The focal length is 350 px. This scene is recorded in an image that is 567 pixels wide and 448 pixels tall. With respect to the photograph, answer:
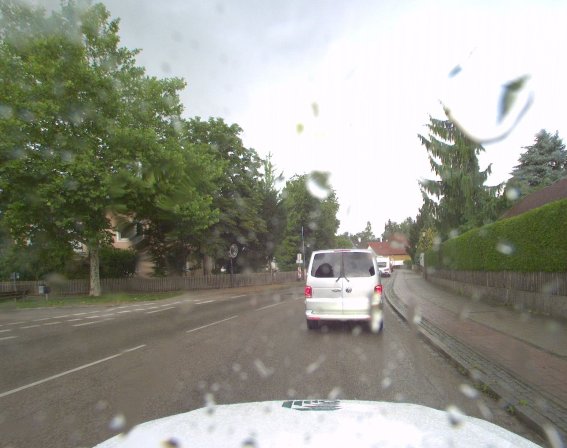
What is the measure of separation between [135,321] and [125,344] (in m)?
3.77

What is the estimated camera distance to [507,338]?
19.5ft

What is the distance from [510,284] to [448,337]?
16.9 feet

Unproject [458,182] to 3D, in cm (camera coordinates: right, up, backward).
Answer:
(898, 205, -1796)

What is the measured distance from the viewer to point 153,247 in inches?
868

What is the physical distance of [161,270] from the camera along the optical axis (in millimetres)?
25169

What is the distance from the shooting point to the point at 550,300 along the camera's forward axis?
7.95 meters

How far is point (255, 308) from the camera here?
13.2m

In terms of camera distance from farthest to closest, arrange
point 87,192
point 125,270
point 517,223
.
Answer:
point 125,270, point 87,192, point 517,223

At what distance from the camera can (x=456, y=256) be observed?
15724 millimetres

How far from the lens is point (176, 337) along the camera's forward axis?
7.95m

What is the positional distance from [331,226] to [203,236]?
2487cm

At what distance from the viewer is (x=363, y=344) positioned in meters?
7.41

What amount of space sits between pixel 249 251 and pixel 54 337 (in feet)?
61.1

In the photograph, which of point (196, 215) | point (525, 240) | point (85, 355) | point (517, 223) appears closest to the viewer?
point (85, 355)

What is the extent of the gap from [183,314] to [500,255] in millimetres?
10636

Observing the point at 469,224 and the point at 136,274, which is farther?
the point at 136,274

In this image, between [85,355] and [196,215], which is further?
[196,215]

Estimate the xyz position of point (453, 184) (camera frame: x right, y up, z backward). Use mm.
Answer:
(8725, 1973, -17985)

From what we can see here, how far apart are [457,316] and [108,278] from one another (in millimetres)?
22335

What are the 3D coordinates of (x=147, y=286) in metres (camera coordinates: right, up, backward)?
(-8.92, -4.15, -23.67)

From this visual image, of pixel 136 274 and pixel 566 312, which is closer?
pixel 566 312

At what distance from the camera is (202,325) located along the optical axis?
31.5ft
